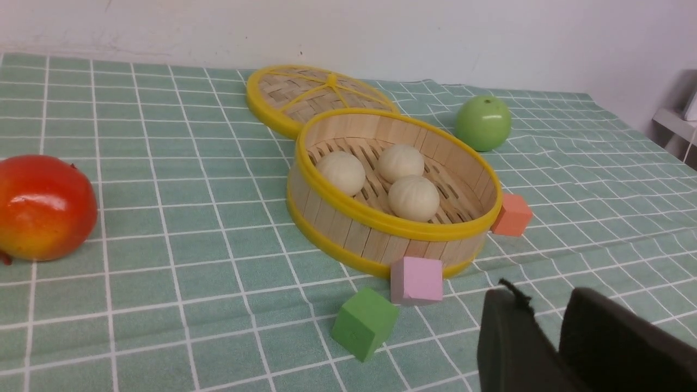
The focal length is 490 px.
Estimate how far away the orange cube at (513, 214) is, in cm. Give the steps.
Real size ≈ 4.8 cm
Edge pixels: (506, 235), (521, 196)
Apparent size = √((521 − 506)² + (235 − 196)²) = 42 px
Depth = focal length × real size / apparent size = 490 × 4.8 / 42 = 56.0 cm
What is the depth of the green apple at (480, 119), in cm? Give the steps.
Real size ≈ 7.8 cm
Edge pixels: (462, 107), (506, 138)
Apparent size = √((506 − 462)² + (138 − 107)²) = 54 px
Depth = focal length × real size / apparent size = 490 × 7.8 / 54 = 70.8 cm
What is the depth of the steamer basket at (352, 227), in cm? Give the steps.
Real size ≈ 19.6 cm
Edge pixels: (295, 155), (486, 236)
Apparent size = √((486 − 295)² + (236 − 155)²) = 207 px
Depth = focal length × real size / apparent size = 490 × 19.6 / 207 = 46.4 cm
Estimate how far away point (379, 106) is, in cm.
70.1
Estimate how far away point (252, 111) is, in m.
0.638
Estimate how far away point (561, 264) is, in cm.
53.9
